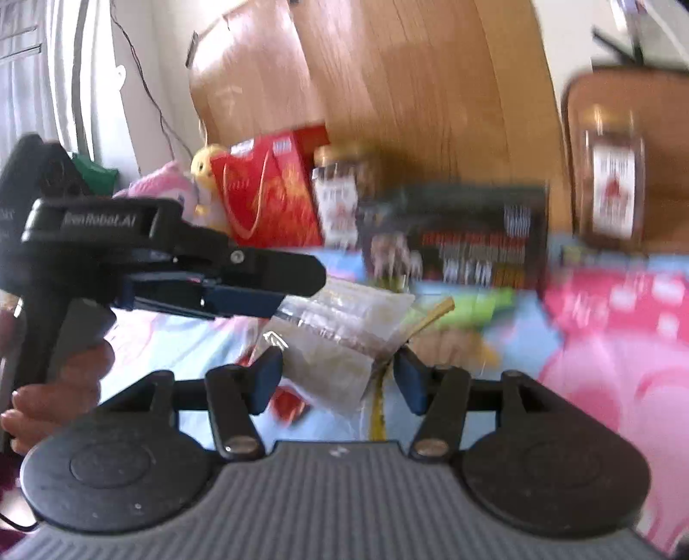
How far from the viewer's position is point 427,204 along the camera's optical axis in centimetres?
28.0

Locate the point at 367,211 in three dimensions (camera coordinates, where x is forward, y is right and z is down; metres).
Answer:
(0.325, 0.032, -0.067)

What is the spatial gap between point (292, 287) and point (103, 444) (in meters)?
0.111

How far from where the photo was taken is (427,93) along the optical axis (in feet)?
1.396

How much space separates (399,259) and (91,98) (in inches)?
42.55

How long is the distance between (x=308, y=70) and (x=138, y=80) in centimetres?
53.1

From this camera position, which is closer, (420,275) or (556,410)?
(556,410)

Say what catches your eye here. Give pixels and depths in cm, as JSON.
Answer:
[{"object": "small red packet", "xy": [288, 403], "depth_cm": 20.0}, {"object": "dark printed box", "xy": [452, 233], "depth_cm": 27.5}, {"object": "gold-lidded jar", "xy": [339, 190], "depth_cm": 42.8}, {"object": "red gift box", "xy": [271, 194], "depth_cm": 49.9}, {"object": "cover", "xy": [603, 366], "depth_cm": 14.7}, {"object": "wooden headboard", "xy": [409, 78], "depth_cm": 42.5}]

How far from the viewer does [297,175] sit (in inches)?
18.12

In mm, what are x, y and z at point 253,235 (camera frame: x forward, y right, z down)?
(560, -148, -73)

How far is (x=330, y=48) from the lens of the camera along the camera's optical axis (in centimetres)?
45.7

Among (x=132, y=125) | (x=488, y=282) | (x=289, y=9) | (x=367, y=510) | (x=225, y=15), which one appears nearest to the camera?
(x=367, y=510)

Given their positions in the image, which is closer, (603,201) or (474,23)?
(603,201)

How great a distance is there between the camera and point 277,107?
0.570 m

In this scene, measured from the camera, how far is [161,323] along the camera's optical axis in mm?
365

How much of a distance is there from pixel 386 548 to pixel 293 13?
677 millimetres

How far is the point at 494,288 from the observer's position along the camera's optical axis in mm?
268

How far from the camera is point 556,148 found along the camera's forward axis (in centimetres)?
36.3
